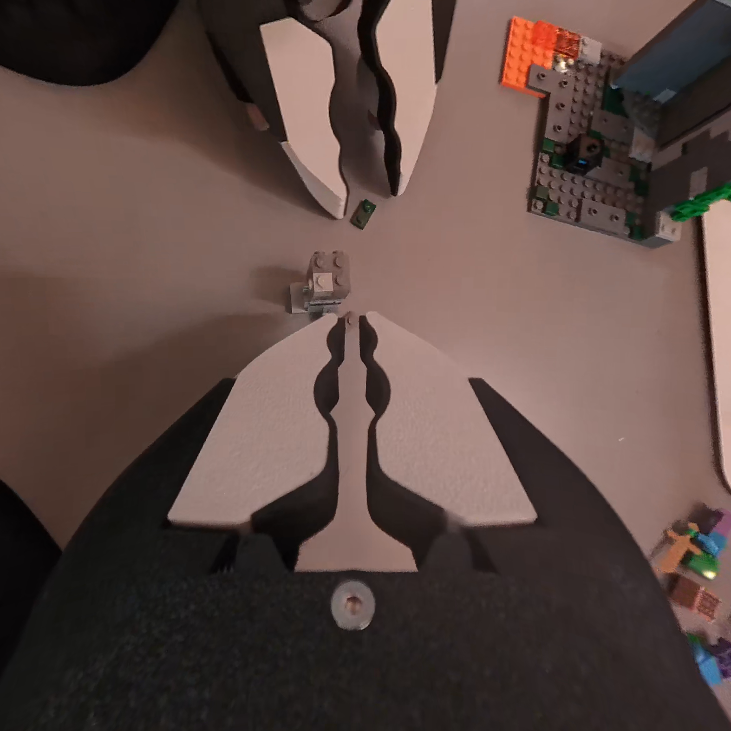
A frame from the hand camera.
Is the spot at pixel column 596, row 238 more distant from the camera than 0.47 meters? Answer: No.
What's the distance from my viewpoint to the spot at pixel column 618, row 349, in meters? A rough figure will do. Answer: ~0.25 meters.
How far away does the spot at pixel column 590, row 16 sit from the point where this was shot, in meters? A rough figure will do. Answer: ~0.25 meters.
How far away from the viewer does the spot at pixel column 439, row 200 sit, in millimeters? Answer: ~224 millimeters.
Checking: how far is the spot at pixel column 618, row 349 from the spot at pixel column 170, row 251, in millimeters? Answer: ~276 millimeters.
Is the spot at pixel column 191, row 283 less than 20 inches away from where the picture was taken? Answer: Yes.
